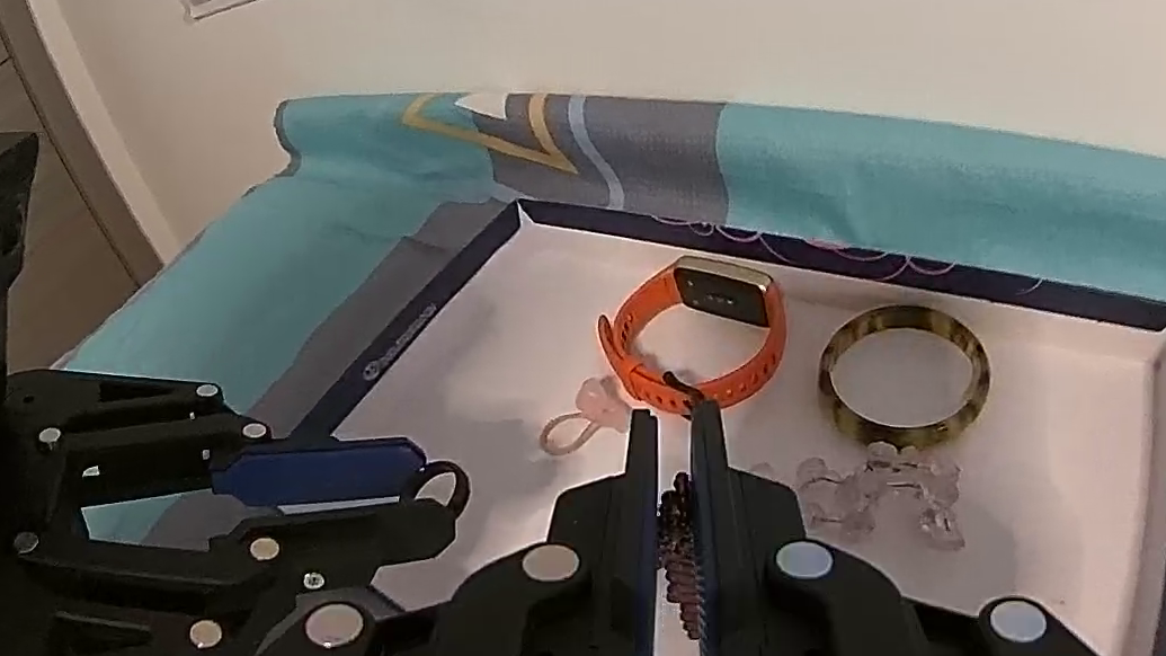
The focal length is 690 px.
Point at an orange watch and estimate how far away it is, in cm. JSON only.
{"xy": [722, 290], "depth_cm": 26.9}
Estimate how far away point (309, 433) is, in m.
0.24
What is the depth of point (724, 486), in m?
0.10
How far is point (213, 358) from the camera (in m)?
0.34
